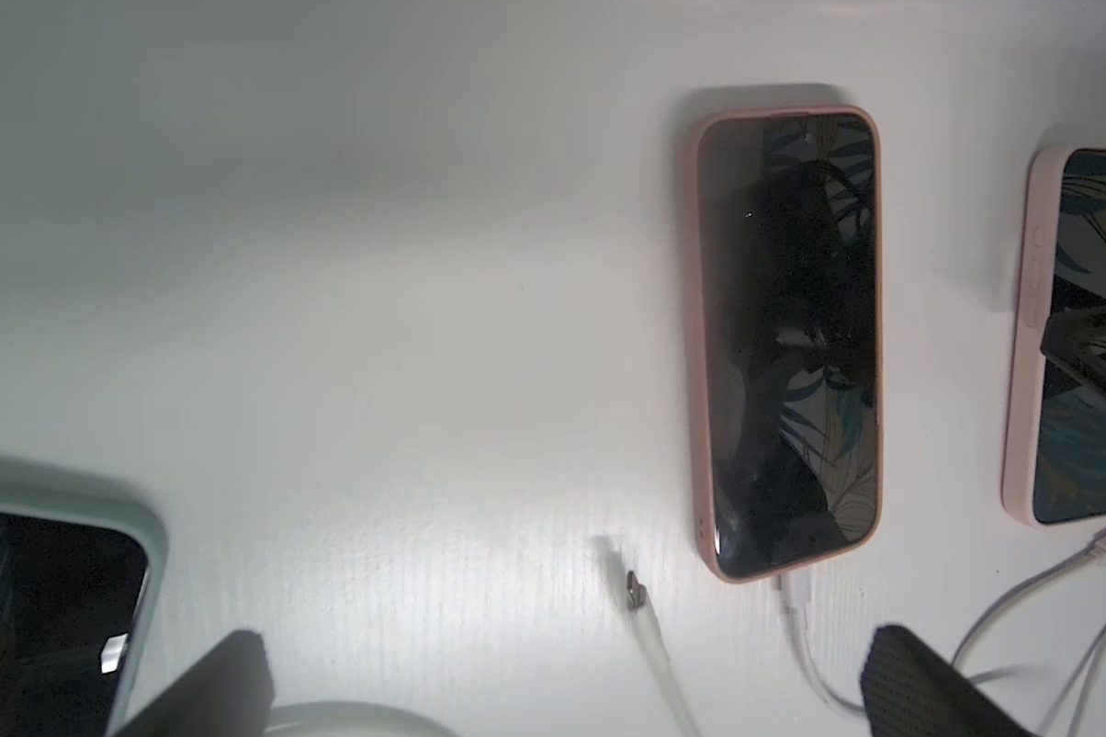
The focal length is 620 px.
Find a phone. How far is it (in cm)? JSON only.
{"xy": [777, 169], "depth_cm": 20.1}
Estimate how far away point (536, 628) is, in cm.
19.8
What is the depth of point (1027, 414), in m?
0.254
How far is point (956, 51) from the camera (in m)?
0.233
